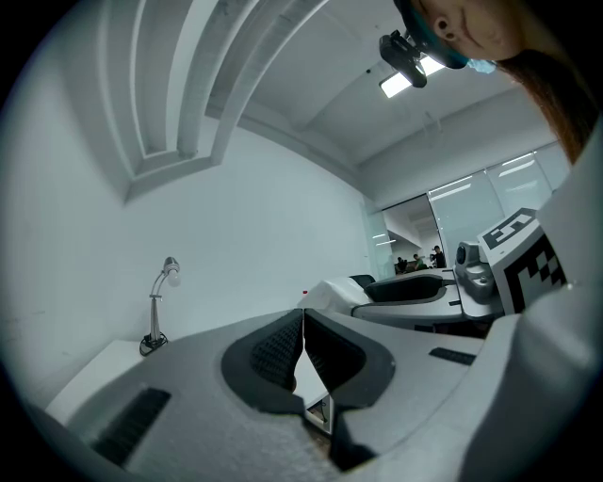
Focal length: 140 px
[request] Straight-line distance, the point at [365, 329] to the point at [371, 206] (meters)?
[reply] 2.625m.
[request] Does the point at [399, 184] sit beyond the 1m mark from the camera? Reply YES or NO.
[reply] YES.
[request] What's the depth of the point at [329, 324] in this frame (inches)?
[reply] 3.0in.
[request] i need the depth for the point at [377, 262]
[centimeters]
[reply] 198.1cm.
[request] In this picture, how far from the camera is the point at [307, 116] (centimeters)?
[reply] 167.0cm.
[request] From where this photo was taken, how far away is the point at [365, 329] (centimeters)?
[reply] 6.8cm.
